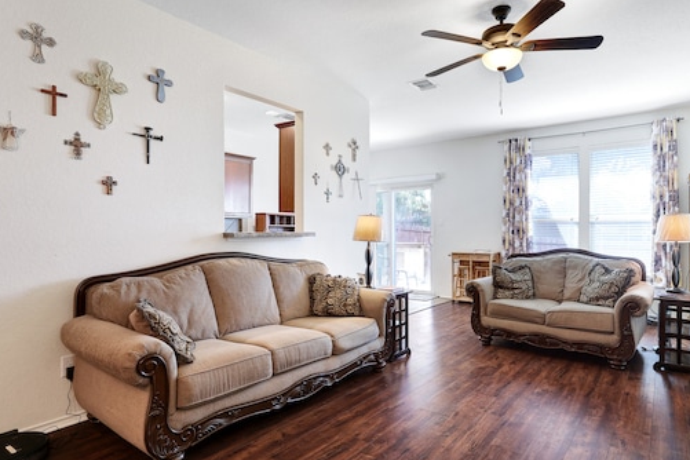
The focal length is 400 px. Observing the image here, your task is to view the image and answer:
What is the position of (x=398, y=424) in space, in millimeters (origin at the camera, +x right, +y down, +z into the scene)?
(343, 1224, 2537)

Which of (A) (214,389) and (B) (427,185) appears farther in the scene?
(B) (427,185)

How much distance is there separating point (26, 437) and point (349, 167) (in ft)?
11.6

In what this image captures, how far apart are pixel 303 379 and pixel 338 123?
2856 mm

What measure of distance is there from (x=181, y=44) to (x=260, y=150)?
3.87m

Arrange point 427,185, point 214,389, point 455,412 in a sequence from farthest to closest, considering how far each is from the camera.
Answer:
1. point 427,185
2. point 455,412
3. point 214,389

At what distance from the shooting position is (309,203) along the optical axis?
167 inches

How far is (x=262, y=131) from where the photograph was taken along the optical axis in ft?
22.0

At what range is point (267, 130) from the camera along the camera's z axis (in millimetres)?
6629

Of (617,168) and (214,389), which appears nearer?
(214,389)

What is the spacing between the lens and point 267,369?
252 centimetres

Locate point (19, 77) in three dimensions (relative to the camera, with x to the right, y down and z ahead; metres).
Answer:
(-1.88, -0.88, 2.44)

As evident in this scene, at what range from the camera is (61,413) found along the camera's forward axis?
8.57 ft

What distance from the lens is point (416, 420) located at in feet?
8.48

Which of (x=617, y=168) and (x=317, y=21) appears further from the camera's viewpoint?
(x=617, y=168)

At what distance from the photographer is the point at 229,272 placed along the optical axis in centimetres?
317

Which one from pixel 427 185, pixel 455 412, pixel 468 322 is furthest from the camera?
pixel 427 185

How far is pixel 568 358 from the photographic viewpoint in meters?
3.77

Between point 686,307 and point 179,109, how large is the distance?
4.62 meters

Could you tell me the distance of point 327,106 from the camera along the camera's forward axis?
14.6 feet

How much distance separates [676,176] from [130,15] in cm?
609

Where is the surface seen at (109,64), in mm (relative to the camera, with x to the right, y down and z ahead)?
(-1571, -1114, 2788)

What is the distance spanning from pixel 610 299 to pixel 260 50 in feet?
13.1
